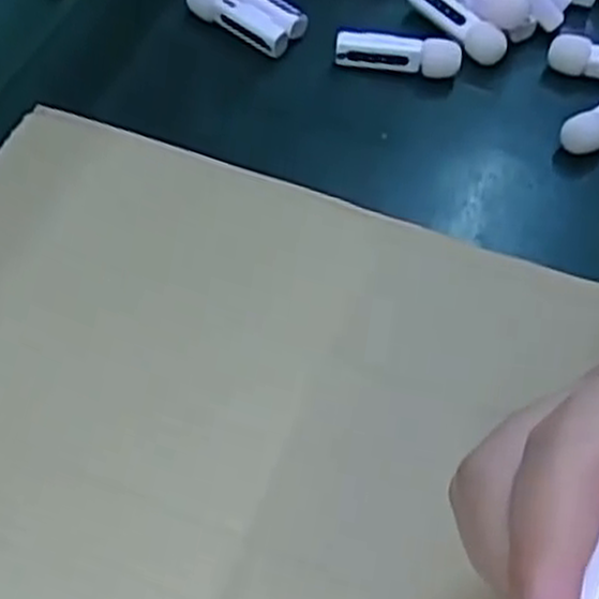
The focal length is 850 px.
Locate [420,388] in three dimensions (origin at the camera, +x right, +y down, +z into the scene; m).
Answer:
(0.045, 0.033, 0.313)

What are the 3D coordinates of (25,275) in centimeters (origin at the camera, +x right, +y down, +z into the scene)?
(-10.5, -0.9, 32.0)

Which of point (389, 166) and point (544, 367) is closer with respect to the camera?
point (544, 367)

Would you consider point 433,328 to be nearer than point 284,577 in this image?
No

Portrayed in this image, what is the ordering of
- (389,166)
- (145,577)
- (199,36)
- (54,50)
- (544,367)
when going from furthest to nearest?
1. (54,50)
2. (199,36)
3. (389,166)
4. (544,367)
5. (145,577)

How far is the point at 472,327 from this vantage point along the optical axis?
1.072 feet

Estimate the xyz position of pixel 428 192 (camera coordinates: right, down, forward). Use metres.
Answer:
(0.063, -0.052, 0.425)

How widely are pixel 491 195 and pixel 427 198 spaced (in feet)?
0.11

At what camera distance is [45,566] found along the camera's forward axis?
0.871 feet

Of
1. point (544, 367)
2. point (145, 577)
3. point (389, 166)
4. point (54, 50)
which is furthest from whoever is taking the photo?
point (54, 50)

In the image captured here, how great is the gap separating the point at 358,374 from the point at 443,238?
0.07 metres

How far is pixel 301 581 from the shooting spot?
0.870ft

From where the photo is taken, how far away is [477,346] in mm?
322

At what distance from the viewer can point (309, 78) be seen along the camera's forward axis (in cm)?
47.5

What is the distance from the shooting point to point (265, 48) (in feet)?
1.57

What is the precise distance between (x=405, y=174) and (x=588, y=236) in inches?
3.68

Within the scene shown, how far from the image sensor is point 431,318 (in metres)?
0.33

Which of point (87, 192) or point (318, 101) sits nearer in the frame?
point (87, 192)

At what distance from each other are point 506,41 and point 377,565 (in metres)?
0.32

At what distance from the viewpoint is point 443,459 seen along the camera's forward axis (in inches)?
11.65

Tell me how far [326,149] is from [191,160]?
96 millimetres

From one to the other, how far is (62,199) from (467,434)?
0.601ft

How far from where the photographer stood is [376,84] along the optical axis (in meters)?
0.47
